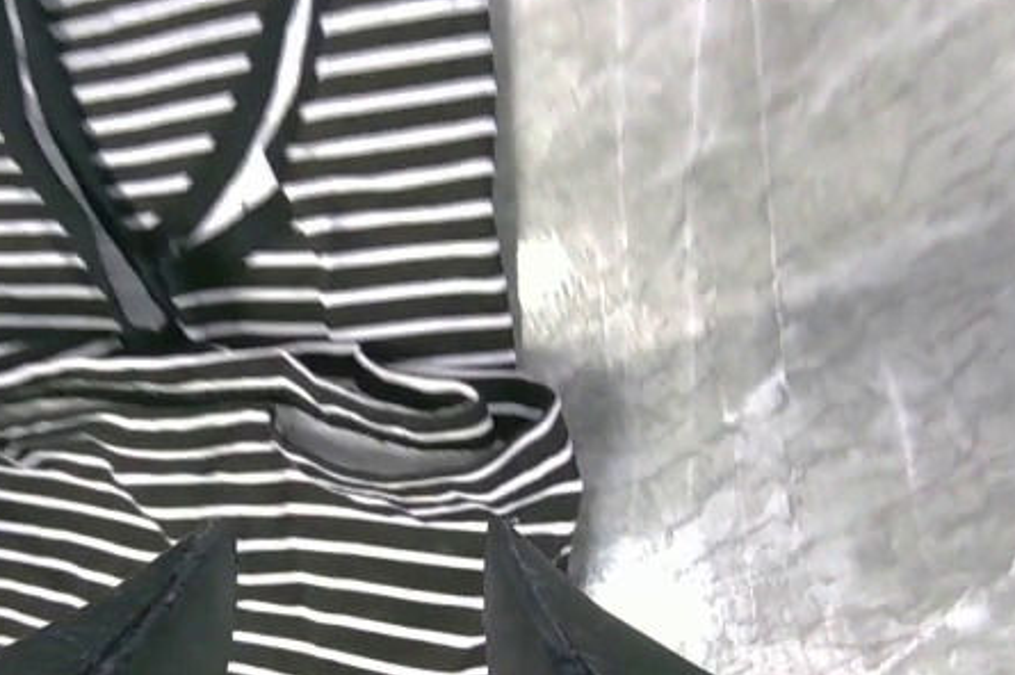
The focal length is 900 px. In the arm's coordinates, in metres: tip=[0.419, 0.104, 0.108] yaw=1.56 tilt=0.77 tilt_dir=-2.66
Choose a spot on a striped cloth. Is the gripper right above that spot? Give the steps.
Striped cloth: at (204, 115)
Going straight down, the gripper lands at: (488, 458)
Error right in the picture ≈ -0.093 m
Error up in the picture ≈ 0.084 m
Picture right, in the arm's axes = (cos(yaw), sin(yaw)) = (cos(1.56), sin(1.56)) = (0.011, 1.000)
Picture up, in the arm's axes = (-sin(yaw), cos(yaw)) = (-1.000, 0.011)
Move = error right × picture right + error up × picture up = -0.093 × (0.011, 1.000) + 0.084 × (-1.000, 0.011) = (-0.085, -0.092) m
Target = tip + move = (0.419, 0.104) + (-0.085, -0.092) = (0.334, 0.012) m
Length of the move = √((-0.085)² + (-0.092)²) = 0.125 m
Lined up (within 0.02 m)? 0.125 ≥ 0.02, so no
